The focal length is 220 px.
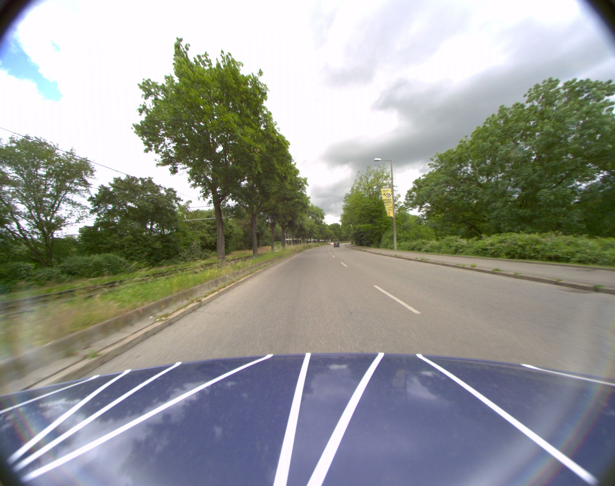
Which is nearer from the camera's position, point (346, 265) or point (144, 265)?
point (346, 265)

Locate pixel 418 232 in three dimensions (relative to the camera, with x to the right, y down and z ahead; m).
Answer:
(24.38, -2.87, 48.02)

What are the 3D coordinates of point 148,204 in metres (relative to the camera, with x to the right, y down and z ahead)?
(-18.05, -4.57, 24.37)

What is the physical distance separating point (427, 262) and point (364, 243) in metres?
38.4

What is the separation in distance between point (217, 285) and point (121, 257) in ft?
74.6

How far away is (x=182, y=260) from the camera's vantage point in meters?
31.5

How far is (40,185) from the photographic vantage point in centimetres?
1752

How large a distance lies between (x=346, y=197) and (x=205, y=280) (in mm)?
54892

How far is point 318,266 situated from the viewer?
1433cm

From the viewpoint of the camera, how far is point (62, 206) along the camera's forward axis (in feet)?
68.2

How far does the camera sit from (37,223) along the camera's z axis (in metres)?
16.5

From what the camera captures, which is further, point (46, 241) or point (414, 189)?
point (414, 189)

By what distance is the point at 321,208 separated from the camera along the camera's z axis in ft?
249

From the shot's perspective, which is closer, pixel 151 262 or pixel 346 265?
pixel 346 265

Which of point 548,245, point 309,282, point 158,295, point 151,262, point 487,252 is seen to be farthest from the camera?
point 151,262

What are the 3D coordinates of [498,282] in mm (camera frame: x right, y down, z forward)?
(6364, 1260, 7250)

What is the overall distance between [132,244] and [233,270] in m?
20.5

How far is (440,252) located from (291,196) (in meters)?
14.2

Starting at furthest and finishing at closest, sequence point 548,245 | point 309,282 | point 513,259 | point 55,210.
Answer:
point 55,210, point 513,259, point 548,245, point 309,282

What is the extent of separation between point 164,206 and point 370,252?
25689 millimetres

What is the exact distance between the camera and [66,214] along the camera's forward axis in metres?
21.7

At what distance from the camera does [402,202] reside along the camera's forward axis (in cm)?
3946

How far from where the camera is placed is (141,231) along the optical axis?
24614 millimetres
